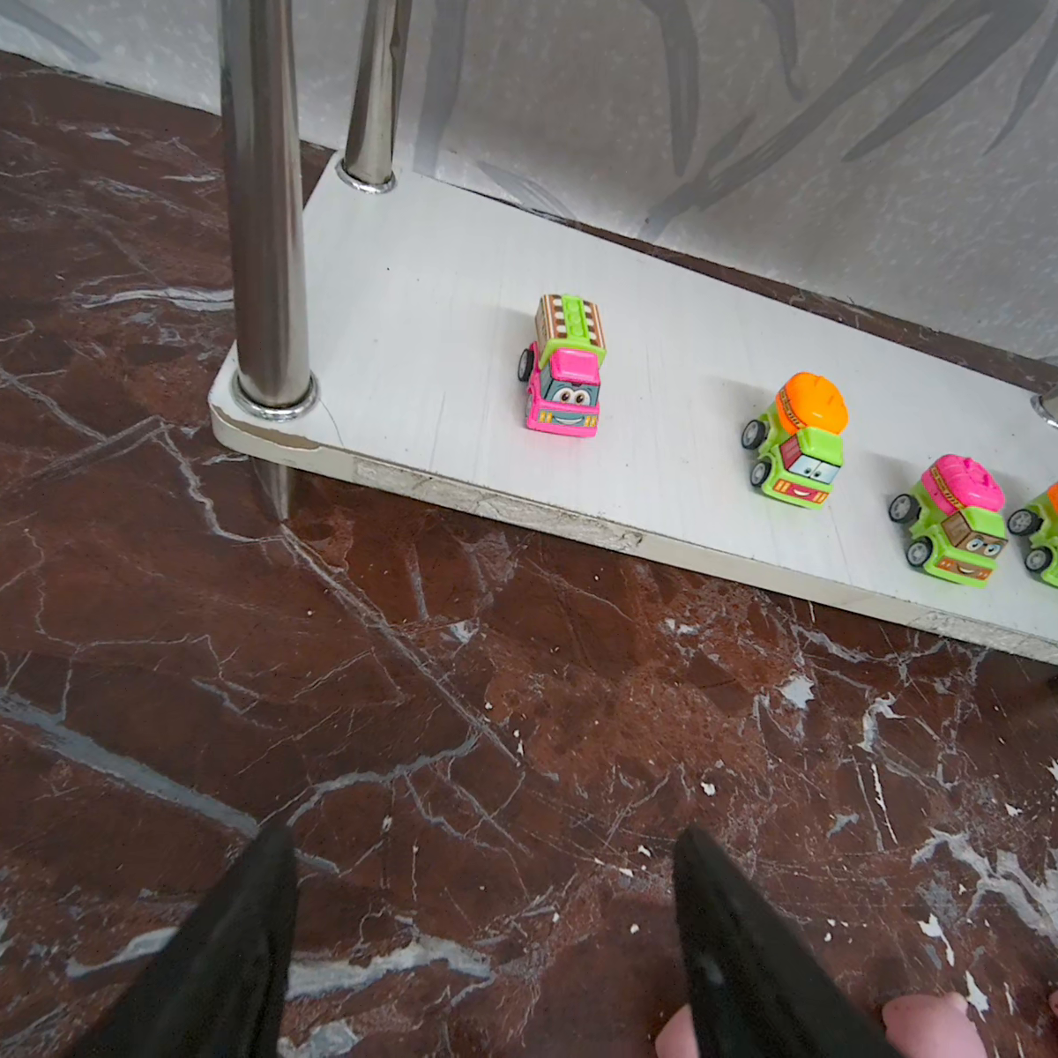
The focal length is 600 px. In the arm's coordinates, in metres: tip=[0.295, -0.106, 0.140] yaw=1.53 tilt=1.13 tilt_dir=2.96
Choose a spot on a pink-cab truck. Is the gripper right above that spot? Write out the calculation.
Pink-cab truck: at (562, 358)
Going straight down, the gripper lands at: (372, 943)
Offset right in the picture: about 0.041 m
Offset up in the picture: about 0.173 m
Picture right, in the arm's axes = (cos(yaw), sin(yaw)) = (cos(1.53), sin(1.53)) = (0.041, 0.999)
Picture up, in the arm's axes = (-sin(yaw), cos(yaw)) = (-0.999, 0.041)
Move = offset right * picture right + offset up * picture up = 0.041 * (0.041, 0.999) + 0.173 * (-0.999, 0.041) = (-0.171, 0.048) m
Target = tip + move = (0.295, -0.106) + (-0.171, 0.048) = (0.124, -0.058) m
Distance to move = sqrt((-0.171)^2 + 0.048^2) = 0.178 m
Lined up (within 0.02 m)? 0.178 >= 0.02, so no
